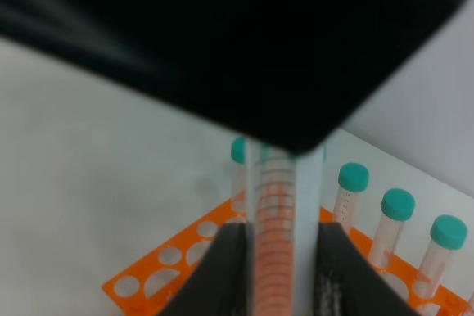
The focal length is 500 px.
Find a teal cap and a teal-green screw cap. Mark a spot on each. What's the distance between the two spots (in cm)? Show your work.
Teal cap: pixel (448, 232), depth ≈ 33.6 cm
Teal-green screw cap: pixel (397, 205), depth ≈ 35.5 cm
Offset across the image ≈ 3.2 cm
Depth offset = 35.5 − 33.6 = 1.9 cm
Straight-line distance = √(offset across the image² + depth offset²) = √(3.2² + 1.9²) = 3.7 cm
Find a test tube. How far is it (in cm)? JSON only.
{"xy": [354, 175], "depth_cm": 36.3}
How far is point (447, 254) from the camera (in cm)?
33.7
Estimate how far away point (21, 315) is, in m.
0.374
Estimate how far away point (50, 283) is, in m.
0.398
